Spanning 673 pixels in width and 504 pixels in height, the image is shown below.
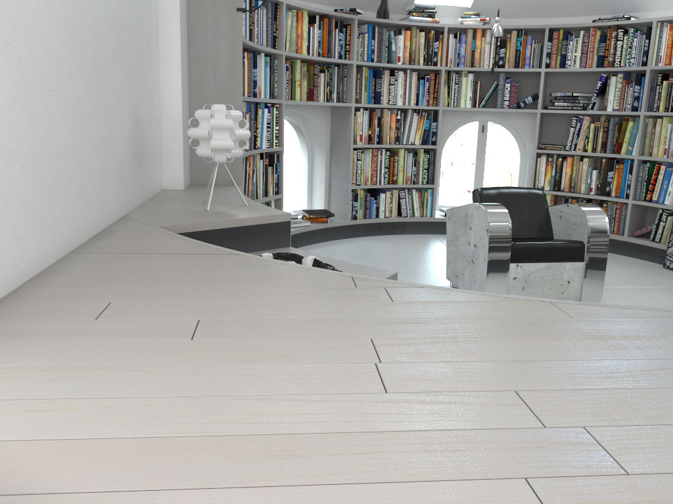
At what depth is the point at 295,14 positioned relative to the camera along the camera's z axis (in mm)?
4780

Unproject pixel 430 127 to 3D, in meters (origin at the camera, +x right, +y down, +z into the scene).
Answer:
(0.94, -1.07, 5.84)

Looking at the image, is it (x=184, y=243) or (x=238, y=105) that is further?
(x=238, y=105)

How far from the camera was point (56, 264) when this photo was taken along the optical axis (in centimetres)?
185

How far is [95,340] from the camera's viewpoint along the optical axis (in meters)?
1.27

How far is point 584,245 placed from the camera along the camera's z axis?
3687 millimetres

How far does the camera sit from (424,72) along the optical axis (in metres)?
5.93

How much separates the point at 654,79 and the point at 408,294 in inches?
174

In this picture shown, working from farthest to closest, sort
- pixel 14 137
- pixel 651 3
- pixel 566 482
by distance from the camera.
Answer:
pixel 651 3, pixel 14 137, pixel 566 482

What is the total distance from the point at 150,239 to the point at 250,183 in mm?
2203

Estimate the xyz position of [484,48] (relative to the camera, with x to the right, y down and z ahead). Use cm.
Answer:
(143, -180, 563)

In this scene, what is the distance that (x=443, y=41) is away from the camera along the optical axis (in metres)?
5.61

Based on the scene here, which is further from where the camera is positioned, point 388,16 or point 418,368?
point 388,16

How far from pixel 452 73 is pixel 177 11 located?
3.12 m

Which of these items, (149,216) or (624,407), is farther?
(149,216)

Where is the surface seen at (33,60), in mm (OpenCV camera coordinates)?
(-886, -510, 1705)

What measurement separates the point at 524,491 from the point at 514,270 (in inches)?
116

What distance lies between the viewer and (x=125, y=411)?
0.97m

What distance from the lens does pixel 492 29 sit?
208 inches

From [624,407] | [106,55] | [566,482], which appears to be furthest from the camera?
[106,55]

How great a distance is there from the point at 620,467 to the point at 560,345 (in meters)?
0.48

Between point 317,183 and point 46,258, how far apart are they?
4.14 metres

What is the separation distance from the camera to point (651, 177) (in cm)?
513
